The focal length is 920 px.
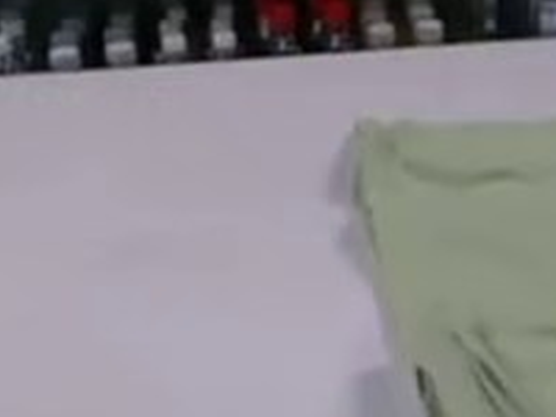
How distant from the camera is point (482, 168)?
0.440 metres

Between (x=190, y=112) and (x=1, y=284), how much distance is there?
0.574 feet

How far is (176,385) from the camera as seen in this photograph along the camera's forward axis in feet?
1.109

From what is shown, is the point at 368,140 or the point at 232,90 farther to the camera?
the point at 232,90

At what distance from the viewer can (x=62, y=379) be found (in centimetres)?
34.9

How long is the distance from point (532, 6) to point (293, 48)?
0.337 meters

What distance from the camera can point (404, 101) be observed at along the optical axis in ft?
1.769

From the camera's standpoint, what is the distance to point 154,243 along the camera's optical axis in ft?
1.397

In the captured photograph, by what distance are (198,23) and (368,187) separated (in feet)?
3.350

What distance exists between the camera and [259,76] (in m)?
0.585

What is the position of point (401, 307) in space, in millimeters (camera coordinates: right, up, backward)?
(48, -38, -348)

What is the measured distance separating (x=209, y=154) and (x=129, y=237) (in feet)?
0.274

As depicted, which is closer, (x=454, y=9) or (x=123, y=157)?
(x=123, y=157)

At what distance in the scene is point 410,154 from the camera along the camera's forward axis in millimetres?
456

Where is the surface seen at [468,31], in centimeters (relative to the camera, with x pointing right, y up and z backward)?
(26.9, 24.7, -128.0)

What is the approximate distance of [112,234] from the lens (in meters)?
0.434

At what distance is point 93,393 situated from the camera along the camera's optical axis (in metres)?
0.340

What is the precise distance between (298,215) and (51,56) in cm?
96.7

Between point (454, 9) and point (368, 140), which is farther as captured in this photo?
point (454, 9)

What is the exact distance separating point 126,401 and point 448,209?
16.5cm

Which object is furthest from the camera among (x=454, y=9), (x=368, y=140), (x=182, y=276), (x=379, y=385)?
(x=454, y=9)

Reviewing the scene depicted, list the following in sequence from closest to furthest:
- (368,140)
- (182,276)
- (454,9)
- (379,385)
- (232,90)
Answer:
(379,385) < (182,276) < (368,140) < (232,90) < (454,9)

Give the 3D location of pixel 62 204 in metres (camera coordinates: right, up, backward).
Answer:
(-0.098, 0.001, -0.464)
